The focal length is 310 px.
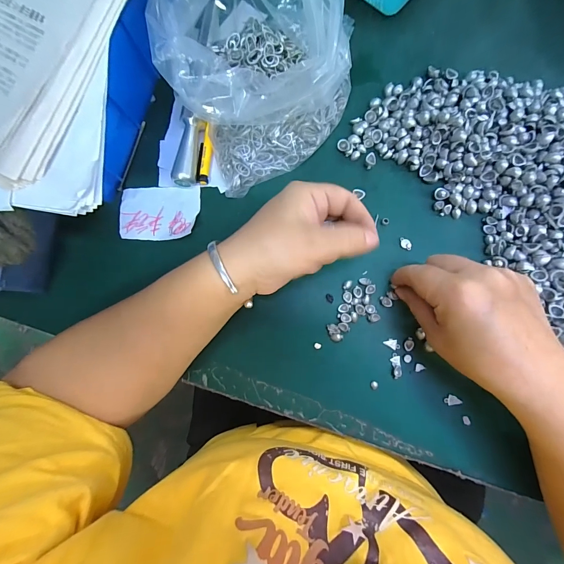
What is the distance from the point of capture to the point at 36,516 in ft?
0.465

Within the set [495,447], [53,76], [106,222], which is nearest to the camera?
[53,76]

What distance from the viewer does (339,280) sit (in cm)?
27.9

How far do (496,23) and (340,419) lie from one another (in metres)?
0.407

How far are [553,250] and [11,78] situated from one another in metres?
0.424

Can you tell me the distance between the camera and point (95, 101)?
0.210 m

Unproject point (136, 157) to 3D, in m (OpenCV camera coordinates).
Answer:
(-0.144, -0.123, 0.311)

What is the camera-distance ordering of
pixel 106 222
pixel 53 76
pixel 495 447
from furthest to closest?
pixel 106 222 > pixel 495 447 > pixel 53 76

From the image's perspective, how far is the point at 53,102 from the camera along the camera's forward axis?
0.207 meters

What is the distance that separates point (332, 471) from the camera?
0.710 ft

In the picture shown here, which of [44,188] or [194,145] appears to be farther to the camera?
[194,145]

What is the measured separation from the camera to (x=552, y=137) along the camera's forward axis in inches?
9.94

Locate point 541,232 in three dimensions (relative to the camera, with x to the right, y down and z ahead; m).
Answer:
(0.216, -0.041, 0.255)

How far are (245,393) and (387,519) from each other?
0.138m

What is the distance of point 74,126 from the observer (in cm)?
21.1

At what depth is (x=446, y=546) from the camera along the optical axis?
0.187 m

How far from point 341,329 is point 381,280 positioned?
57 mm

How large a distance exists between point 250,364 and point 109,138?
23.5cm

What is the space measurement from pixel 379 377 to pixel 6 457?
247 mm

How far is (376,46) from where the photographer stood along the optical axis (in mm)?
304

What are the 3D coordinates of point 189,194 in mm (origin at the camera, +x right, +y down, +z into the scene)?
(-88, -83, 298)

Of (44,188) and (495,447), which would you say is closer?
(44,188)

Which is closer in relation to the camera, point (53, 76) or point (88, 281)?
point (53, 76)
